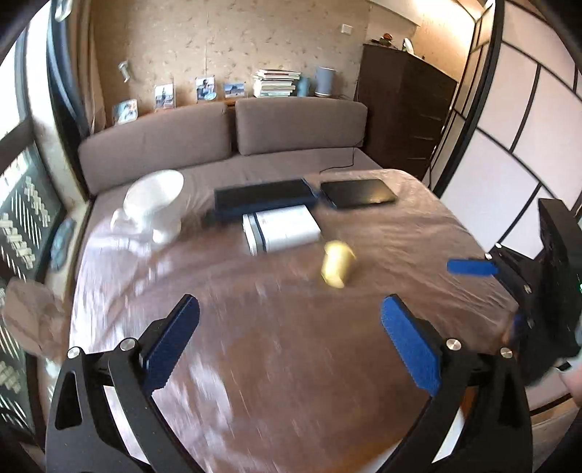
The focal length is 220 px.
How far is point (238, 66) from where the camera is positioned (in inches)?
42.00

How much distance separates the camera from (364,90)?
134.0 centimetres

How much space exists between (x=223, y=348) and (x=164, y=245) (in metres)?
0.154

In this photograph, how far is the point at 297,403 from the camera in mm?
156

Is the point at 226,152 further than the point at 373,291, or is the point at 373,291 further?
the point at 226,152

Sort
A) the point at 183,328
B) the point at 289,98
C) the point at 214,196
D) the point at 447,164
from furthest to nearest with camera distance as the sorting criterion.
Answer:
1. the point at 289,98
2. the point at 447,164
3. the point at 214,196
4. the point at 183,328

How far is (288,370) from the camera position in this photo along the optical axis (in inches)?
6.97

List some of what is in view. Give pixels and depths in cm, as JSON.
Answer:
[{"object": "dark cabinet", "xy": [403, 109], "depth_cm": 118.2}]

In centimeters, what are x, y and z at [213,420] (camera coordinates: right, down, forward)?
(-6.4, 15.5, 13.5)

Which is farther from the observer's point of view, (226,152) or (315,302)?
(226,152)

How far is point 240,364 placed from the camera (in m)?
0.176

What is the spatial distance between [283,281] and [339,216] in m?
0.140

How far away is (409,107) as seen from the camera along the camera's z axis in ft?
3.863

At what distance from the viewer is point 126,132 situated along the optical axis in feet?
2.773

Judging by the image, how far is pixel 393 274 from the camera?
25.9 cm

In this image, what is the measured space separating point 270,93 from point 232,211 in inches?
49.49

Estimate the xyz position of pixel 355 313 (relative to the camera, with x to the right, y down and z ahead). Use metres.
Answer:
(0.072, 0.080, 0.221)

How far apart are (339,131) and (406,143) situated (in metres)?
0.547
